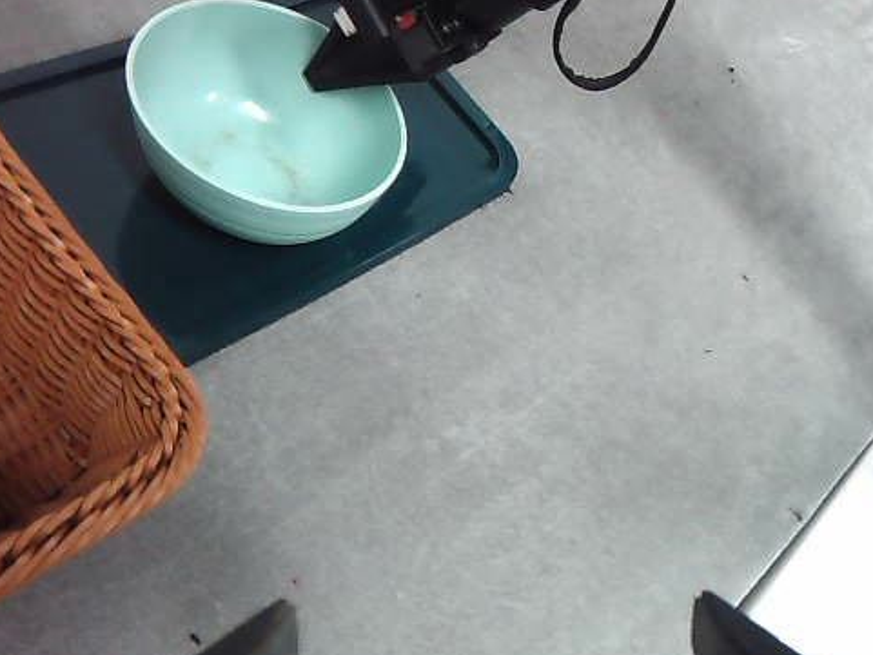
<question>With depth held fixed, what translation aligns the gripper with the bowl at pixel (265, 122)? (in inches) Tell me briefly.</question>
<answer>Jog 4.8 in to the left and 2.6 in up.</answer>
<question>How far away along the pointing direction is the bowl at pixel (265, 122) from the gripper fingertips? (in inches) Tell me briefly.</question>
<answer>Something like 13.7 in.</answer>
